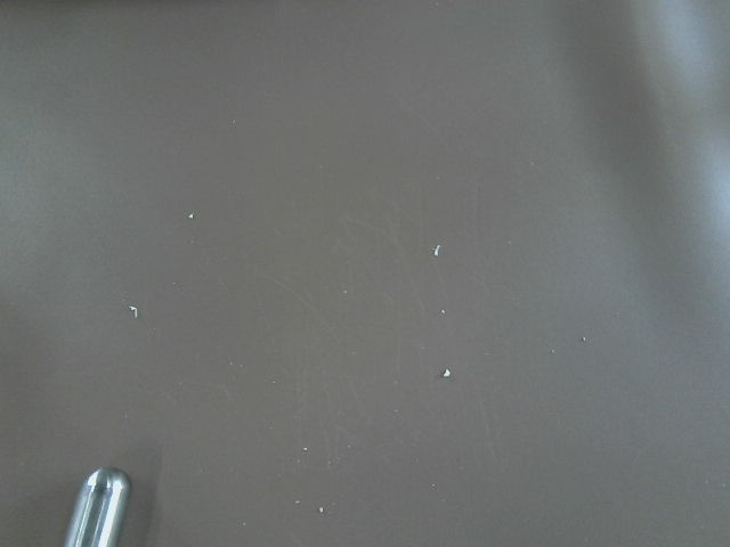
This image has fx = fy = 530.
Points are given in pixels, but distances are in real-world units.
distance between pixel column 151, row 366 and pixel column 504, row 425 ... 19.4 cm.
pixel column 145, row 312 depth ... 29.9 cm.
distance camera to pixel column 246, row 307 ... 30.0 cm.
depth to pixel column 273, row 476 ... 27.5 cm.
distance from camera to pixel column 243, row 483 ... 27.4 cm.
farther from viewpoint pixel column 448, row 130 vs pixel column 504, row 425 ... Pixel column 448, row 130.
distance from pixel column 145, row 312 to pixel column 246, row 307 ... 5.7 cm.
d(pixel column 273, row 476, pixel column 243, row 483) ... 1.6 cm.
